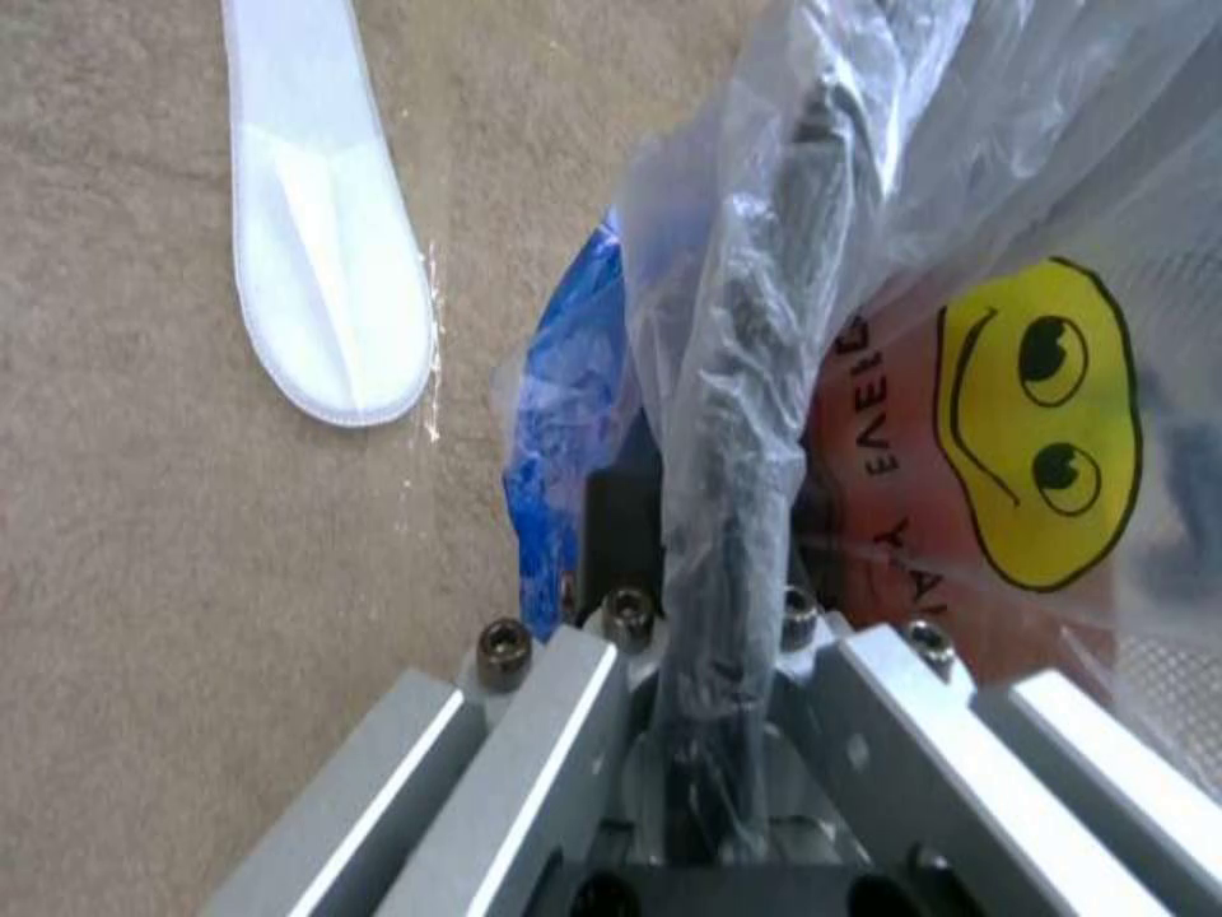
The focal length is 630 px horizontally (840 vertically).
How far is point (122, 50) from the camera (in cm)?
35.1
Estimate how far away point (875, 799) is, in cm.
8.1
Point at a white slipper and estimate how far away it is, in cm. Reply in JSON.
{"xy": [325, 243], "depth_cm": 37.6}
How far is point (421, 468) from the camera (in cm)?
37.5
